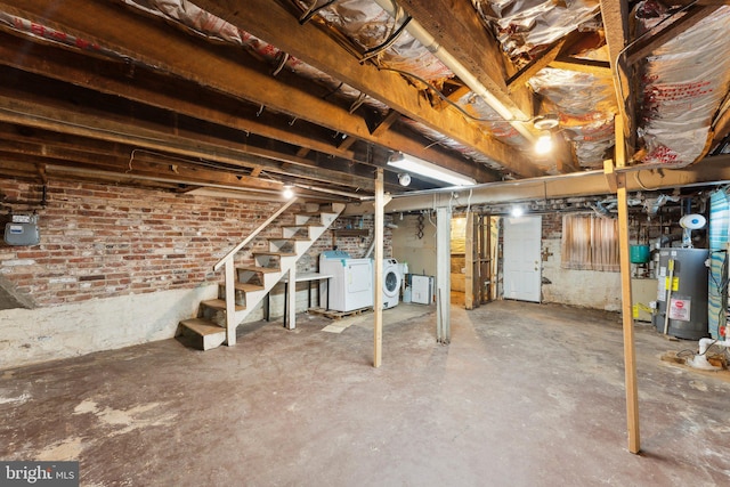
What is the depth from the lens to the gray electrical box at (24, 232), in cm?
304.7
